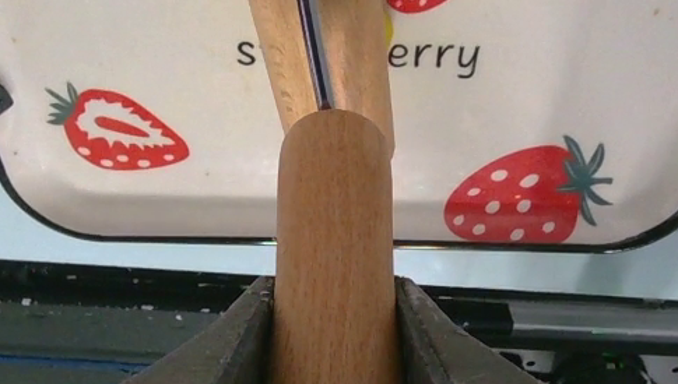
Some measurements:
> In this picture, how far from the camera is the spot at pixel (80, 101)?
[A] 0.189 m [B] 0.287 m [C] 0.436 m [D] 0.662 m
B
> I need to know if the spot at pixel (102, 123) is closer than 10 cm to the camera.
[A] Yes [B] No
B
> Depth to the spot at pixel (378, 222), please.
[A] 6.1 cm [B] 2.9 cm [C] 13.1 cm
C
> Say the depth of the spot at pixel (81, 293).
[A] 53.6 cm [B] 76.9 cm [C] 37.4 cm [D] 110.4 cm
C
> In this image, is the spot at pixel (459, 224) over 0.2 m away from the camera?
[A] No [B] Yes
B
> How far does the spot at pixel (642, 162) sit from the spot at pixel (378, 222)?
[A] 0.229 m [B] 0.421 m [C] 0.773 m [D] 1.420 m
A
